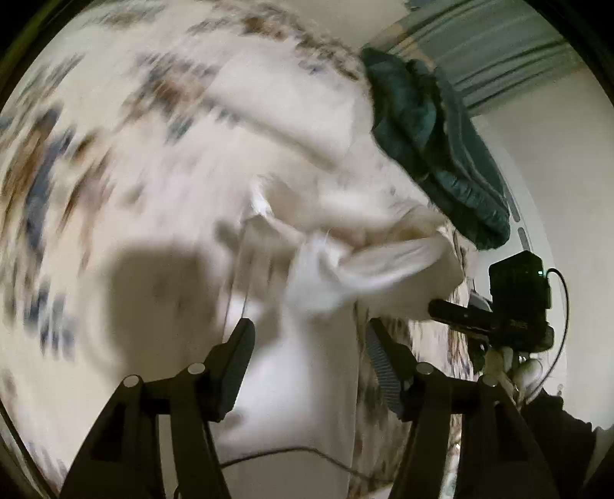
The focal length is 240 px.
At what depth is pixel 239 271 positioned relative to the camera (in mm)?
253

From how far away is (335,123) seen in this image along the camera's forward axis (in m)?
0.353

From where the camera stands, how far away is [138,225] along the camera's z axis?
0.639 feet

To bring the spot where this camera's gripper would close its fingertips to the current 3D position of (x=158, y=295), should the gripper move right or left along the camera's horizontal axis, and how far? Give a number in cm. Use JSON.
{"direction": "left", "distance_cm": 14.3}

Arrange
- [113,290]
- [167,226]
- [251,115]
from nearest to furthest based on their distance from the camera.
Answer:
[113,290] → [167,226] → [251,115]

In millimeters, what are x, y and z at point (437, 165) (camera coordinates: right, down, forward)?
(382, -276, 590)

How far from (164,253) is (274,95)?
27.9 cm

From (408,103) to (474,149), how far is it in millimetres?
259

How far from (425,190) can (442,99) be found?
1.039ft

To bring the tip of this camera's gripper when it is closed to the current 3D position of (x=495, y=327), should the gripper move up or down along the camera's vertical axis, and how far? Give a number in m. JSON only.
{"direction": "down", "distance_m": 0.039}

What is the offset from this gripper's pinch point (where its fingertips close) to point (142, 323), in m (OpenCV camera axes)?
(-0.153, 0.025, 0.042)

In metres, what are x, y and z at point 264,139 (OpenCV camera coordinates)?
(-0.071, -0.187, 0.333)

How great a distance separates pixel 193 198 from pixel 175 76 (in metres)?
0.231

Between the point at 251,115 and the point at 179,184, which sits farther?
the point at 251,115

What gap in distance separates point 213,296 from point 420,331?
17.34 inches

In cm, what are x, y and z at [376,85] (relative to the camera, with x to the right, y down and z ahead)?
(23.8, -61.3, 64.4)

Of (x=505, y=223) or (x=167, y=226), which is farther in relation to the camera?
(x=505, y=223)

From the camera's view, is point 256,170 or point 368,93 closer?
point 256,170

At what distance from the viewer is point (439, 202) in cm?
72.6

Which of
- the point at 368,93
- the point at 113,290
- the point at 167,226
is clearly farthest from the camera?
the point at 368,93

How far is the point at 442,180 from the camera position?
2.052ft

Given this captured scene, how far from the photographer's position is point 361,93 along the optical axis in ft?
1.901

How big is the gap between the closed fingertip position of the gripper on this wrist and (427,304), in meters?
0.164

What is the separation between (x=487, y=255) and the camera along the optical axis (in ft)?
2.872

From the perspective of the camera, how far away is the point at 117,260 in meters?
0.170

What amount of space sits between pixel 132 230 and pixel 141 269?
4.4 centimetres

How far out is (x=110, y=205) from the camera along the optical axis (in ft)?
0.577
